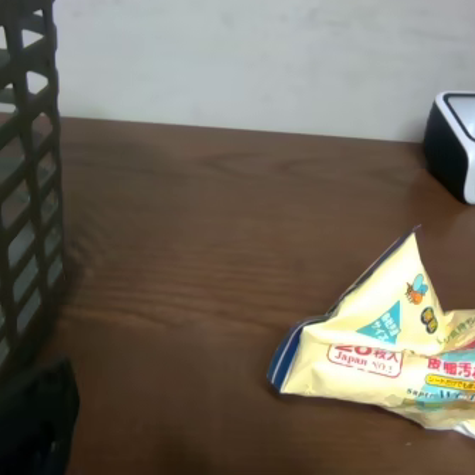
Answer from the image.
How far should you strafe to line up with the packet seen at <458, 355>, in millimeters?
91 mm right.
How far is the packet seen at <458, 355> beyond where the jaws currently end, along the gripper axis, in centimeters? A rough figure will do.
12 cm.
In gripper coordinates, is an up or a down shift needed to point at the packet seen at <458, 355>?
Down.
